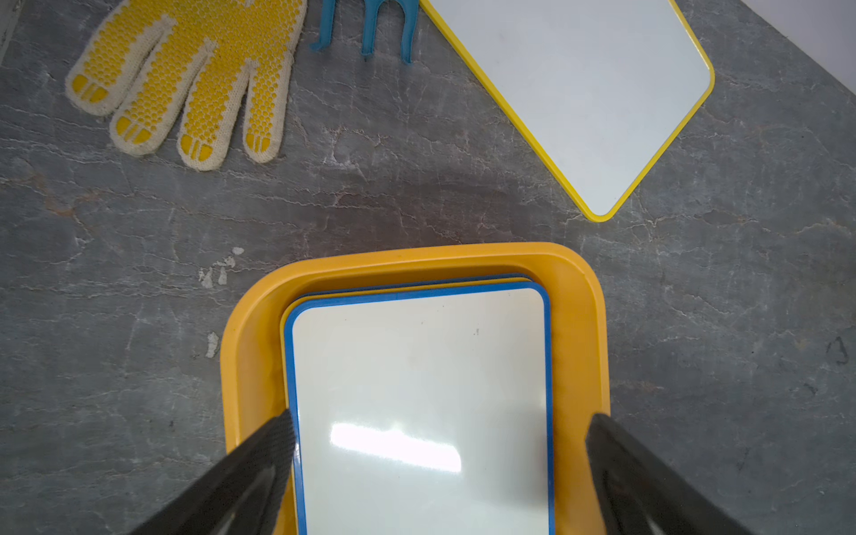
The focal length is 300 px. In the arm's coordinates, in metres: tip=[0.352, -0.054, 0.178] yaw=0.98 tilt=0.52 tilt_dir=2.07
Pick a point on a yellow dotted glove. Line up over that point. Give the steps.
Yellow dotted glove: pixel (194, 68)
Going straight down, the gripper lands at: (384, 335)
Gap right in the picture: about -0.129 m
Gap up in the picture: about 0.176 m
Picture right, in the arm's axes = (cos(yaw), sin(yaw)) = (cos(0.98), sin(0.98)) = (0.557, 0.830)
Picture up, in the arm's axes = (-sin(yaw), cos(yaw)) = (-0.830, 0.557)
Move = gap right * picture right + gap up * picture up = -0.129 * (0.557, 0.830) + 0.176 * (-0.830, 0.557) = (-0.218, -0.009) m
Target = tip + move = (0.352, -0.054) + (-0.218, -0.009) = (0.134, -0.063) m
Distance to move = sqrt((-0.218)^2 + (-0.009)^2) = 0.218 m
Lined up to begin with (within 0.02 m)? 0.218 >= 0.02, so no
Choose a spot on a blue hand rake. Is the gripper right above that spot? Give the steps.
Blue hand rake: pixel (366, 27)
Going straight down, the gripper lands at: (384, 335)
Gap right in the picture: about -0.011 m
Gap up in the picture: about 0.224 m
Picture right, in the arm's axes = (cos(yaw), sin(yaw)) = (cos(0.98), sin(0.98)) = (0.557, 0.830)
Picture up, in the arm's axes = (-sin(yaw), cos(yaw)) = (-0.830, 0.557)
Move = gap right * picture right + gap up * picture up = -0.011 * (0.557, 0.830) + 0.224 * (-0.830, 0.557) = (-0.192, 0.116) m
Target = tip + move = (0.352, -0.054) + (-0.192, 0.116) = (0.160, 0.062) m
Distance to move = sqrt((-0.192)^2 + 0.116^2) = 0.224 m
Lined up (within 0.02 m)? 0.224 >= 0.02, so no
